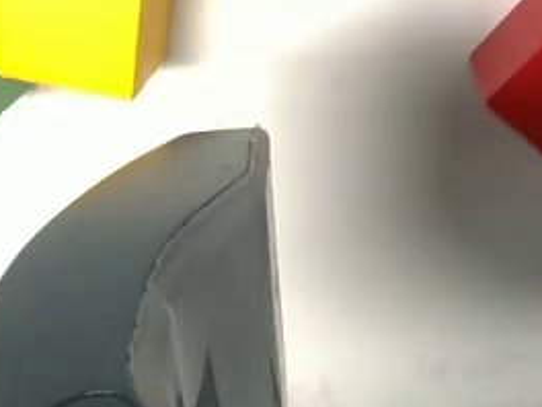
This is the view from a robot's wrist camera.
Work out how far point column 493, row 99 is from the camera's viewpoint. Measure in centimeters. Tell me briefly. The camera sees point column 493, row 99 at a depth of 20.3 centimeters.
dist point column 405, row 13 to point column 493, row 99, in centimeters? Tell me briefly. The Euclidean distance from point column 405, row 13 to point column 493, row 99 measures 4.6 centimeters.
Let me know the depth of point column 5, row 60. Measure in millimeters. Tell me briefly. The distance from the camera to point column 5, row 60 is 213 millimeters.
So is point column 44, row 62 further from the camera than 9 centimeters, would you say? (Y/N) Y
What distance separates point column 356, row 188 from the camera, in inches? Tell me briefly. Point column 356, row 188 is at a depth of 10.3 inches.
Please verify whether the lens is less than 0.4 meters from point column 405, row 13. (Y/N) Y
